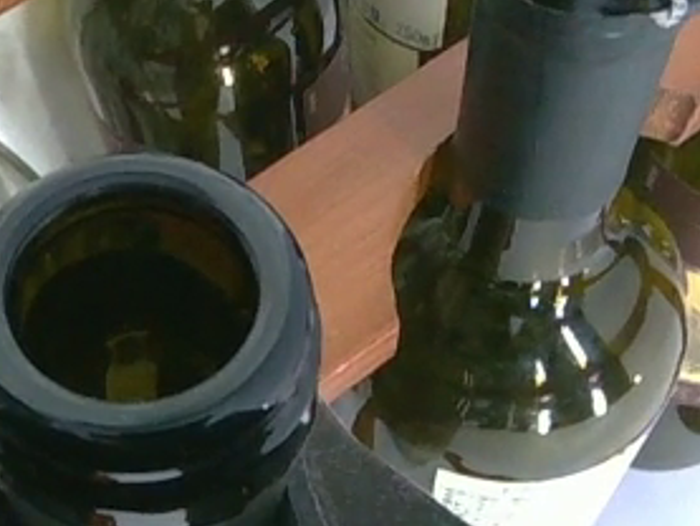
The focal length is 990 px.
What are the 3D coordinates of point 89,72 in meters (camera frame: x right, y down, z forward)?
(-0.068, -0.050, 0.250)

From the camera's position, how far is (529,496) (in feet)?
0.719

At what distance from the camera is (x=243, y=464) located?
0.270 ft

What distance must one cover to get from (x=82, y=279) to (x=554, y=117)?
0.246 ft

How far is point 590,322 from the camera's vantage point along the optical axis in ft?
0.651

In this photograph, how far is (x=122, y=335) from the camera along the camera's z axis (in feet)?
0.358

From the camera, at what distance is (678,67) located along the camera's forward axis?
0.628ft

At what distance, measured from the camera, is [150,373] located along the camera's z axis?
11.3cm

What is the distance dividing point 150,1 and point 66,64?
83 mm

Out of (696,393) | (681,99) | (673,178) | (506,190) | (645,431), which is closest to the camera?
(506,190)

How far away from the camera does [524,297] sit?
0.192m

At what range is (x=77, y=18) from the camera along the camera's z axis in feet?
0.802

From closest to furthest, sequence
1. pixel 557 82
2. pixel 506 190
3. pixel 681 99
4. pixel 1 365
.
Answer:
pixel 1 365 → pixel 557 82 → pixel 506 190 → pixel 681 99

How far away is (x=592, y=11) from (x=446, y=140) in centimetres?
6.1

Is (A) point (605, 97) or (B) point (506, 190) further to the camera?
(B) point (506, 190)

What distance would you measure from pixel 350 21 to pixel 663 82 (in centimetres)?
16.6

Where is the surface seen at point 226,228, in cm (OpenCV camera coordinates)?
(-1.2, -0.3, 9.3)

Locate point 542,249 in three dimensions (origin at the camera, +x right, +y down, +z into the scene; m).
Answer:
(0.033, -0.003, 0.180)

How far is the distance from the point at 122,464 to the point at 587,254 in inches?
5.03

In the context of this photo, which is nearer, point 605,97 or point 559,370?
point 605,97

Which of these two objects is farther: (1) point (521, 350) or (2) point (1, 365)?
(1) point (521, 350)

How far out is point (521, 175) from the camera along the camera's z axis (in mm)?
160
